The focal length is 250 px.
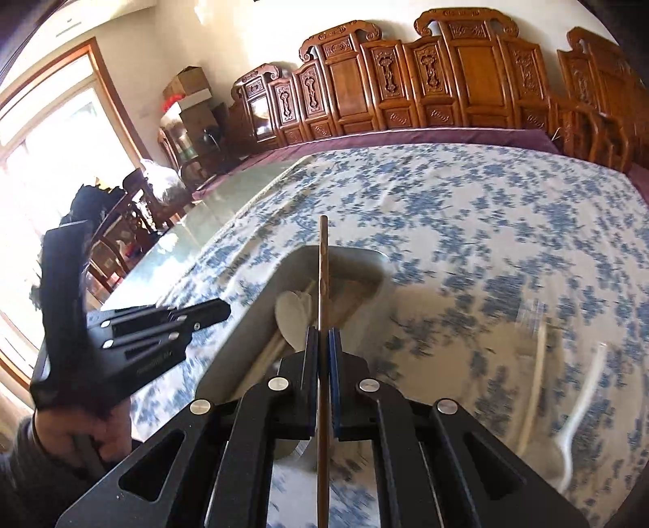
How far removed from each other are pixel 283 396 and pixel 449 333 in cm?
18.6

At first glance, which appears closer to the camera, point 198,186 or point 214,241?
point 214,241

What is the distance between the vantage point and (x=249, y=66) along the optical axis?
1264 millimetres

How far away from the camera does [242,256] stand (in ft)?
1.384

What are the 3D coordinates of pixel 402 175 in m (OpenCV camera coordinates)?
(0.154, -0.192, 0.445)

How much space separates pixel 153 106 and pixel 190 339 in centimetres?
244.8

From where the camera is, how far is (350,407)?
0.234 feet

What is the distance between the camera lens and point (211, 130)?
148.8 centimetres

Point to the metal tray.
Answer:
(243, 325)

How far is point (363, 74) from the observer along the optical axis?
983 mm

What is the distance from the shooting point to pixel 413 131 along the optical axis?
0.972m

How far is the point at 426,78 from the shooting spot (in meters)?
0.834

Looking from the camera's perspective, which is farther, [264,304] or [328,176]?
[328,176]

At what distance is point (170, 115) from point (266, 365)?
82.51 inches

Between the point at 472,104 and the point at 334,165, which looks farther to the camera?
the point at 472,104

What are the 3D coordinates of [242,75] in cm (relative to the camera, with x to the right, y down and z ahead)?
(-59.3, -145.5, 133.5)

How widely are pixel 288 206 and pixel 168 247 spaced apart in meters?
0.411

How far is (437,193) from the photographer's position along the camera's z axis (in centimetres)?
36.4

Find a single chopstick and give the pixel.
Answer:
[323,259]
